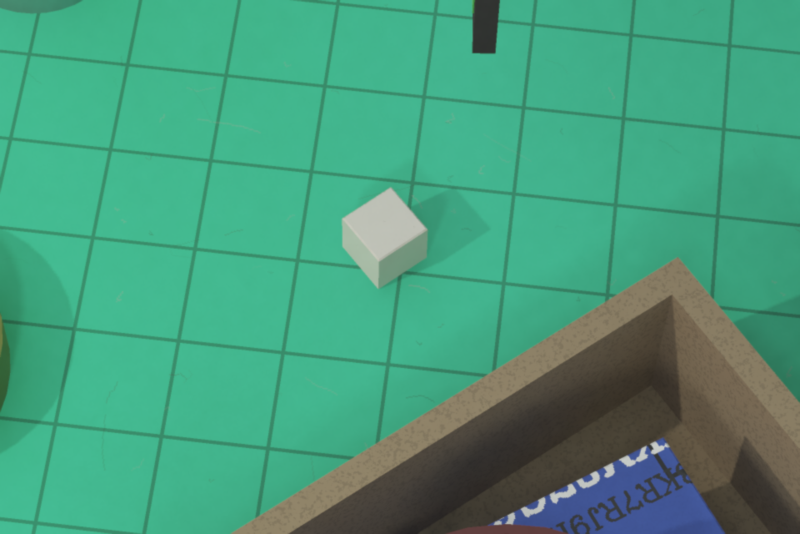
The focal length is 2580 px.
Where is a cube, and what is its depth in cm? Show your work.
Position in the image: (384, 238)
Edge pixels: (363, 205), (406, 270)
Size in the image = sqrt((406 - 363)**2 + (270 - 205)**2) = 78 px
True size ~ 3.0 cm
Depth = focal length * true size / size in the image = 2580 * 3.0 / 78 = 99.2 cm
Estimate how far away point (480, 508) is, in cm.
93.0
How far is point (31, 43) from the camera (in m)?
1.026
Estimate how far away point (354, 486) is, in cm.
85.5
